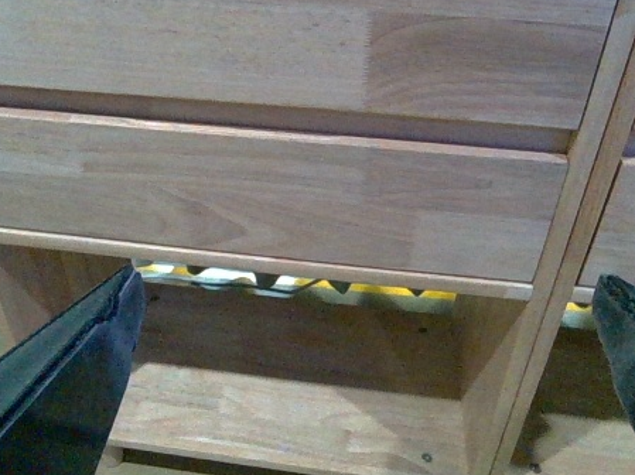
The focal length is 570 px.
1. Give me the side offset to the drawers @ (262, 23), measured from the fingertips. Reply in plain English.
4.7 centimeters left or so.
2. How far forward along the approach axis does the drawers @ (262, 23) sit relative to the gripper's fingertips? Reply in plain English.
33.3 centimeters forward.
